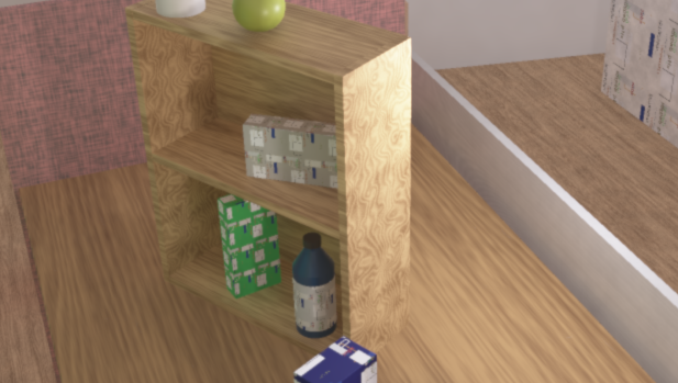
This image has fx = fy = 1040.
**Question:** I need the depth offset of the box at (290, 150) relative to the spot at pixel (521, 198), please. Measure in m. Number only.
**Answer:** -0.36

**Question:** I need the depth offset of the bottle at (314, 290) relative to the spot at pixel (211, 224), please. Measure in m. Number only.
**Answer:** -0.26

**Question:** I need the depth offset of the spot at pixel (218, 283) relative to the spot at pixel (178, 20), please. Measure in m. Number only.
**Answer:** 0.29

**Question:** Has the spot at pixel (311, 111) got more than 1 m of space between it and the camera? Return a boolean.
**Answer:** true

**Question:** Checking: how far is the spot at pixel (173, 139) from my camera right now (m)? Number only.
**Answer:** 1.80

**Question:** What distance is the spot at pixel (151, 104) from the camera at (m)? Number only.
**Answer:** 1.73

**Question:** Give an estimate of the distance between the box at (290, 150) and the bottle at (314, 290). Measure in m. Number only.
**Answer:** 0.23

